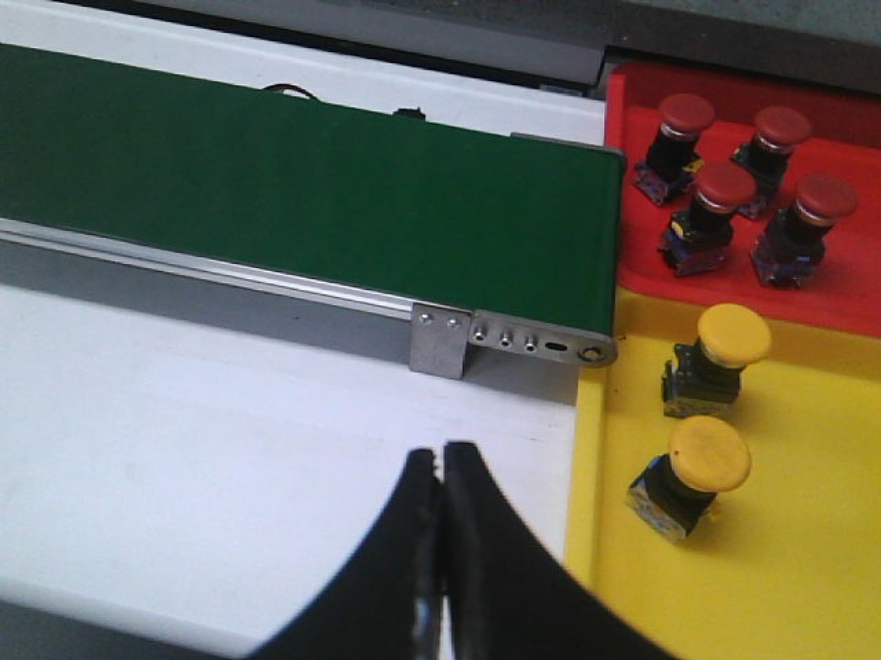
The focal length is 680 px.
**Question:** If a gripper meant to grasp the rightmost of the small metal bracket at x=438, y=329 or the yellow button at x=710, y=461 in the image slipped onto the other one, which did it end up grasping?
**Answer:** The small metal bracket.

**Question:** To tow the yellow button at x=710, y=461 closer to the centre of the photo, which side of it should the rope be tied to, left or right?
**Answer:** Left.

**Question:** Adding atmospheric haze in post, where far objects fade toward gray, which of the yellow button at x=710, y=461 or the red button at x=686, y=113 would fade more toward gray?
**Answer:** The red button.

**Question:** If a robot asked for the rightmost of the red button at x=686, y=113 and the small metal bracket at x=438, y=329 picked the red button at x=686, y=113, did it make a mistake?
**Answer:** No.

